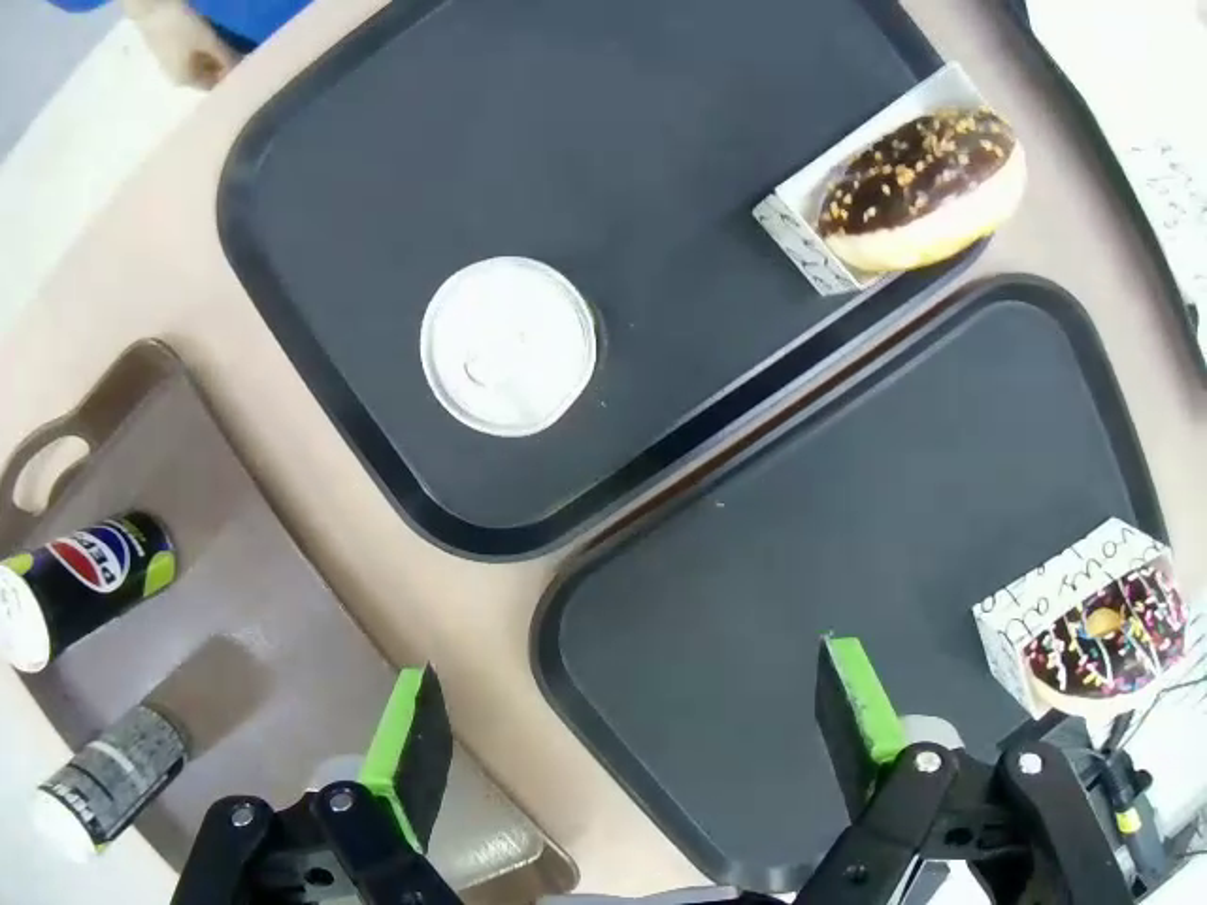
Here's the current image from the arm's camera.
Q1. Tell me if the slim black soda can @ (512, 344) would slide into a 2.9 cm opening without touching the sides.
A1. no

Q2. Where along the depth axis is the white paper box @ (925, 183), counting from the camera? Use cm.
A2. about 20.6 cm

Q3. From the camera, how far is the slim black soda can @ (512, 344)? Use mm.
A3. about 194 mm

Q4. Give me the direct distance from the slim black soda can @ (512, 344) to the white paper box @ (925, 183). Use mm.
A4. about 152 mm

